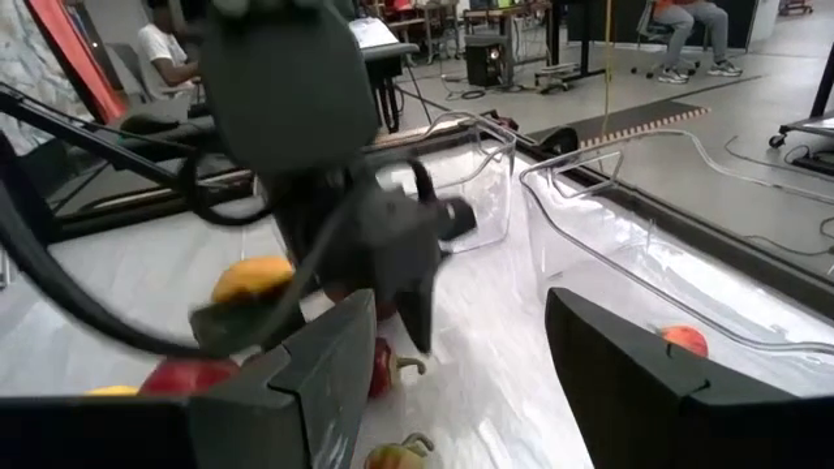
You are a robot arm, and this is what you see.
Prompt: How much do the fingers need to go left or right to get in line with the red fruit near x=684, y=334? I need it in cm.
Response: I'd say 17.3 cm right.

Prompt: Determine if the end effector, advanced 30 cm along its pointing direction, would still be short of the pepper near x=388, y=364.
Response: No

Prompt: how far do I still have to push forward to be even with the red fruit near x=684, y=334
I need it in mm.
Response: Around 154 mm to go.

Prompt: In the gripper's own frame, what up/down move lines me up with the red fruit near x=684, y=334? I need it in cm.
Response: It's 10.9 cm down in the gripper's frame.

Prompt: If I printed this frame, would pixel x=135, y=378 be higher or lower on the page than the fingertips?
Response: In the frame, pixel x=135, y=378 appears lower than the fingertips.

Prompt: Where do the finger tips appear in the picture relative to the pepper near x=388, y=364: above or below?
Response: The finger tips appear above the pepper near x=388, y=364 in the picture.

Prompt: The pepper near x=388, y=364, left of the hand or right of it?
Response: Left, no doubt.

